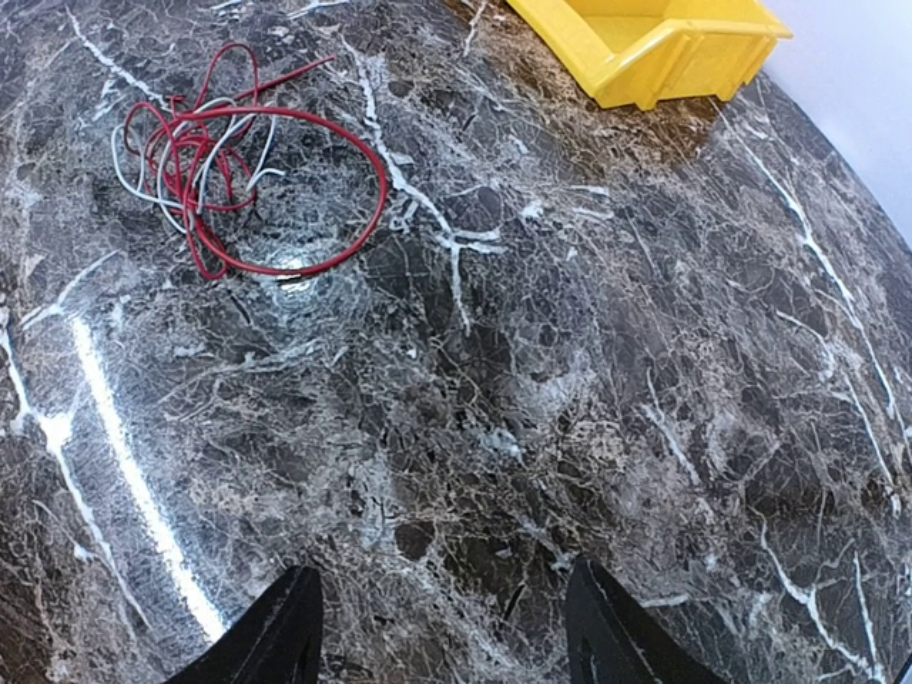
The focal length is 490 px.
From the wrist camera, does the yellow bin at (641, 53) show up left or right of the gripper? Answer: right
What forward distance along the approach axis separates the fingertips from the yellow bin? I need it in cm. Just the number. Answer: 20.8
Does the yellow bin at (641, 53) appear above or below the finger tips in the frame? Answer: above
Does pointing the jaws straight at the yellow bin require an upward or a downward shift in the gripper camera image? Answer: up
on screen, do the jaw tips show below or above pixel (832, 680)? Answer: above
